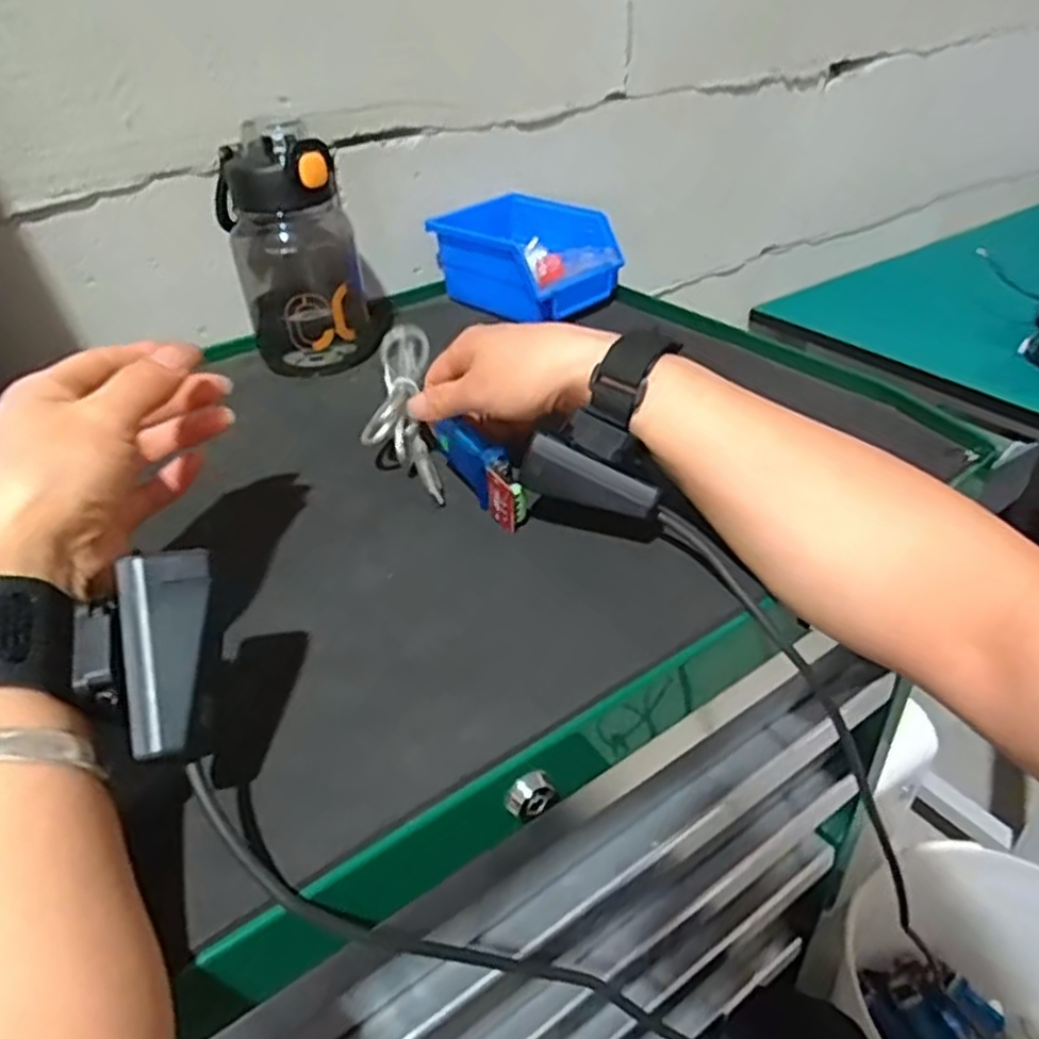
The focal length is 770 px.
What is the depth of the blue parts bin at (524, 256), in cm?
66.7
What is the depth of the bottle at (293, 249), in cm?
58.0
